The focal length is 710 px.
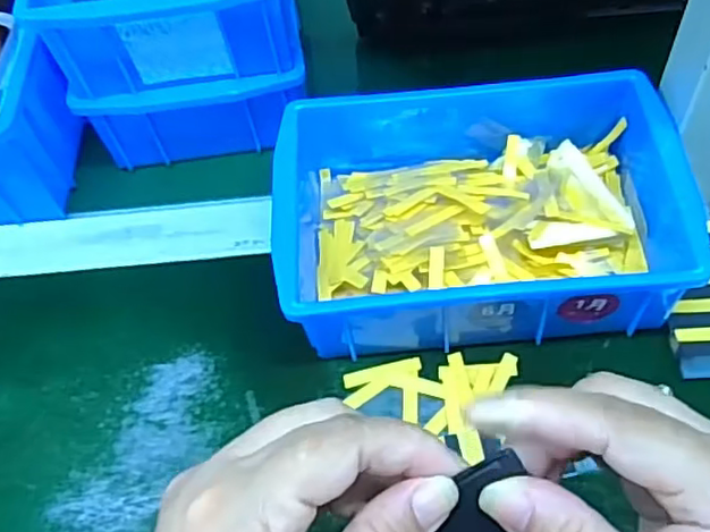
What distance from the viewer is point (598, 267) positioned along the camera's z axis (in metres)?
0.369

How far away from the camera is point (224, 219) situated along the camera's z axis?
43.6cm

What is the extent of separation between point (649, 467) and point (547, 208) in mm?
217

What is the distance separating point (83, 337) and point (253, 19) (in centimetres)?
19.0

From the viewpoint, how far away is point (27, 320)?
1.327 ft

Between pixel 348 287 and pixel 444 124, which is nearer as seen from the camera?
pixel 348 287

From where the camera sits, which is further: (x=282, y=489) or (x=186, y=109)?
(x=186, y=109)

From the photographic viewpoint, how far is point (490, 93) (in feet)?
1.283

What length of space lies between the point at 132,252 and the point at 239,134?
94mm

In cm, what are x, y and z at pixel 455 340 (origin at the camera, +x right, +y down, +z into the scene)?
(5.3, 3.9, 36.9)

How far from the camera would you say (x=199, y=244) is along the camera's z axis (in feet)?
1.390

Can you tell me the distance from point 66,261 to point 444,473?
29.1 centimetres

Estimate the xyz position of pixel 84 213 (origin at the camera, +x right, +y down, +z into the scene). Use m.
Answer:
(-0.164, -0.032, 0.453)

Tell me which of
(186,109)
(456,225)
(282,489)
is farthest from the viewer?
(186,109)

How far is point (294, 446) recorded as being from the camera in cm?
19.1

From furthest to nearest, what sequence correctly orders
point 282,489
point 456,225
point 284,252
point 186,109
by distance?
point 186,109 > point 456,225 > point 284,252 > point 282,489

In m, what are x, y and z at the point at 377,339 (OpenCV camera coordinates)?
(0.012, 0.038, 0.372)

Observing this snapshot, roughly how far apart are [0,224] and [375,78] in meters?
0.270

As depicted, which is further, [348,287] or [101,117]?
[101,117]

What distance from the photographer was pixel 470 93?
1.289 ft

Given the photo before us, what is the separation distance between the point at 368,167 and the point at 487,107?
0.081m

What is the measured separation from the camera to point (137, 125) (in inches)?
17.12

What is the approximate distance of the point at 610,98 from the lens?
0.380m
